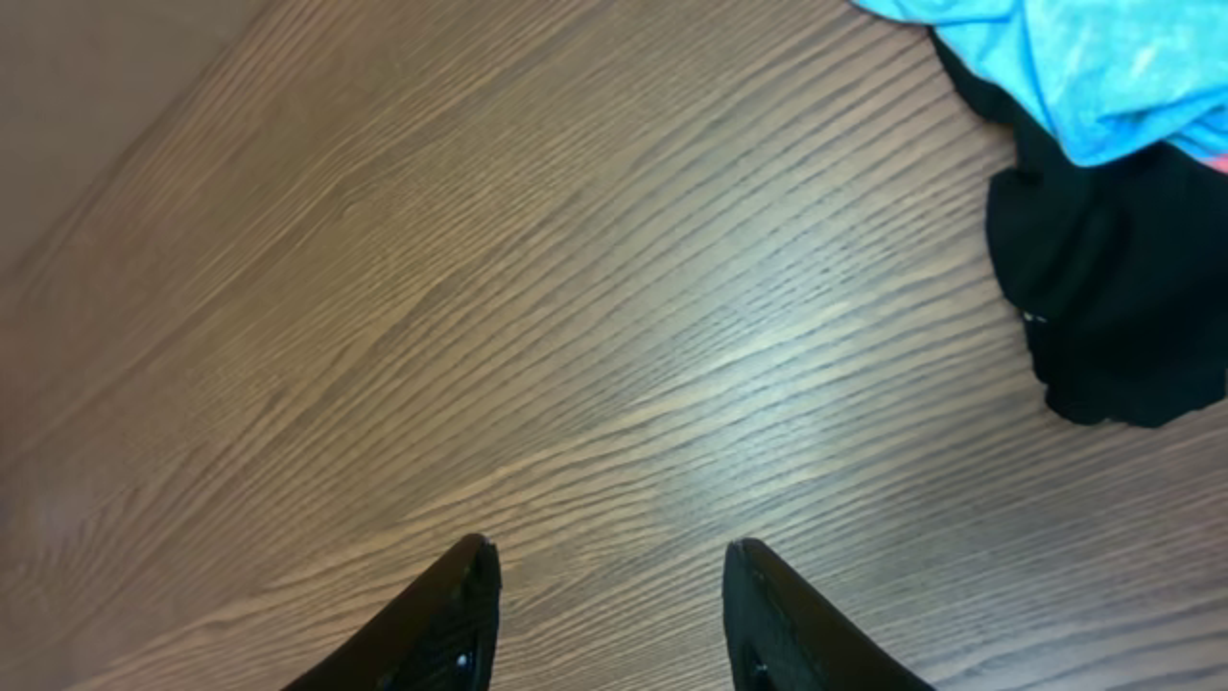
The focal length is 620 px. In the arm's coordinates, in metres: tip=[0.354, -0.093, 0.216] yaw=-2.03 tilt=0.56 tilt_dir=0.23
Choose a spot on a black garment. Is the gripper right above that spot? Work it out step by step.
Black garment: pixel (1106, 233)
Spot straight below the gripper: (783, 414)
Gap right in the image ≈ 0.119 m
Gap up in the image ≈ 0.077 m
Image right, in the arm's axes = (cos(yaw), sin(yaw)) = (cos(-2.03), sin(-2.03)) = (-0.443, -0.896)
Image up, in the arm's axes = (-sin(yaw), cos(yaw)) = (0.896, -0.443)
Move = gap right × image right + gap up × image up = 0.119 × (-0.443, -0.896) + 0.077 × (0.896, -0.443) = (0.016, -0.141) m
Goal = tip + move = (0.354, -0.093) + (0.016, -0.141) = (0.370, -0.234) m
Length of the move = √(0.016² + (-0.141)²) = 0.142 m
Lined up (within 0.02 m)? 0.142 ≥ 0.02, so no
